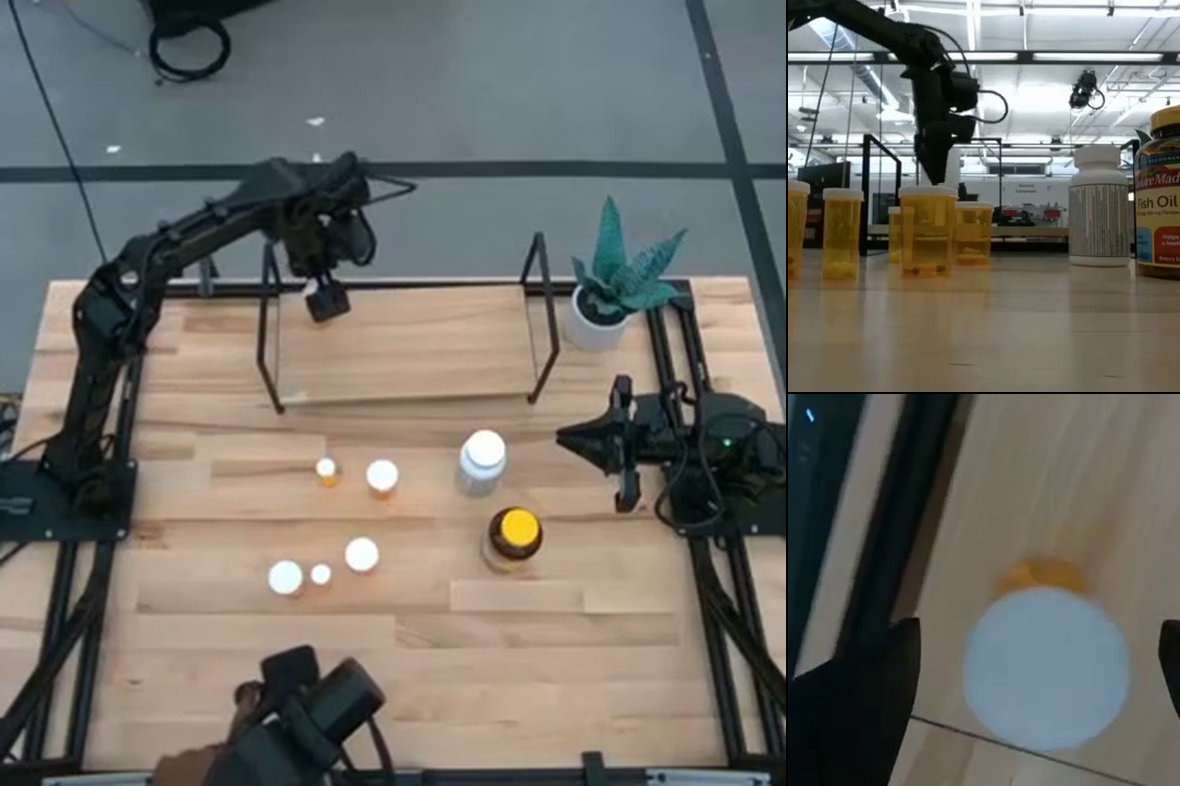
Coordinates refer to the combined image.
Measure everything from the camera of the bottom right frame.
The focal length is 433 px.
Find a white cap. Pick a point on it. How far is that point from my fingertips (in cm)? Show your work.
Where the fingertips would meet: at (1051, 643), depth: about 11.0 cm
White cap: at (1046, 668), depth: about 11.6 cm
Ahead = object depth - fingertip depth = 11.6 - 11.0 = 0.6 cm
Right of the fingertips: about -0.1 cm
Down from the fingertips: about 0.8 cm
Total distance = sqrt(ahead^2 + right^2 + down^2) = sqrt(0.6^2 + (-0.1)^2 + 0.8^2) = 1.0 cm
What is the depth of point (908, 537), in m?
0.196
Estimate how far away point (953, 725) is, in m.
0.200
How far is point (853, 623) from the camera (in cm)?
21.2
